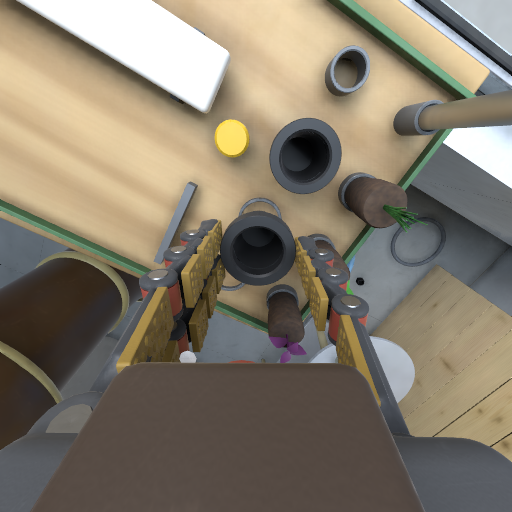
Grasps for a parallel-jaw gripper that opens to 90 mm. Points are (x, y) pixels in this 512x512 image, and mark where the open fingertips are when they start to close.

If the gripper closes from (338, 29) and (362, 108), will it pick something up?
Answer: No

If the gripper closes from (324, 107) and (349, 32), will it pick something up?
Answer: Yes

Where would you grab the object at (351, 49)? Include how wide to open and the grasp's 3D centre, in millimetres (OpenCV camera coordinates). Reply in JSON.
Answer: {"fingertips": [[311, 82], [377, 64]], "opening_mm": 51, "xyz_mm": [69, -143, 205]}

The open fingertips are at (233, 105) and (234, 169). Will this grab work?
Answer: Yes

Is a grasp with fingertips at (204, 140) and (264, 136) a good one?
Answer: No

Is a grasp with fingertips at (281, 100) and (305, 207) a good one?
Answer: Yes

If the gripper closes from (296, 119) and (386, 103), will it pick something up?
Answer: No

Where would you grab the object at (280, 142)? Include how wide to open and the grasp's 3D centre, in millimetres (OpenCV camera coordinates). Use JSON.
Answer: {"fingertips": [[283, 197], [320, 108]], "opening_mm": 74, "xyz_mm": [37, -83, 217]}

